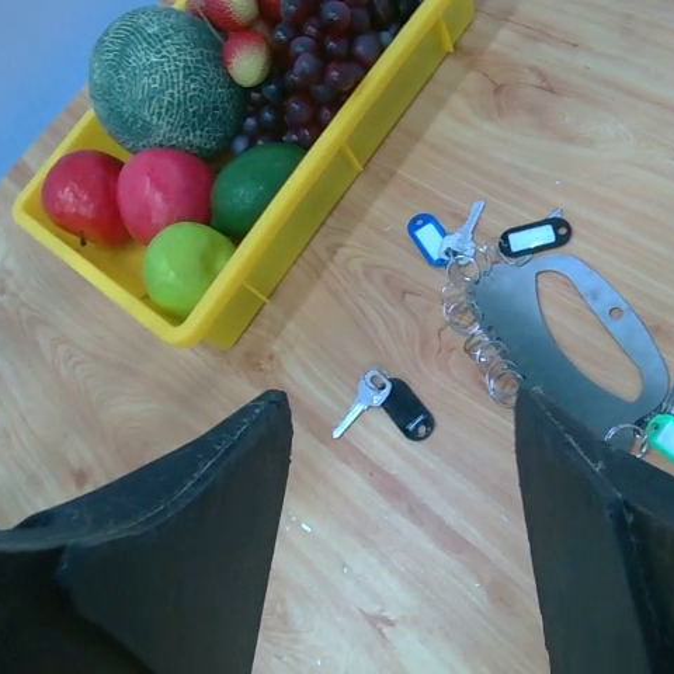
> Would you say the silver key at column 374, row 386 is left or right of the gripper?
Left
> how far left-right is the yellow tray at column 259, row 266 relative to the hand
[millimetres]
Left: 98 mm
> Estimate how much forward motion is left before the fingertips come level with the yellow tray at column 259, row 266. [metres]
About 0.228 m
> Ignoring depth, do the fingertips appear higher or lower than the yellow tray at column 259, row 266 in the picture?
Lower
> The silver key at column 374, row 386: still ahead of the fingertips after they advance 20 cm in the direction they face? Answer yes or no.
No
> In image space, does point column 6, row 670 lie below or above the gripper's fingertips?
Below
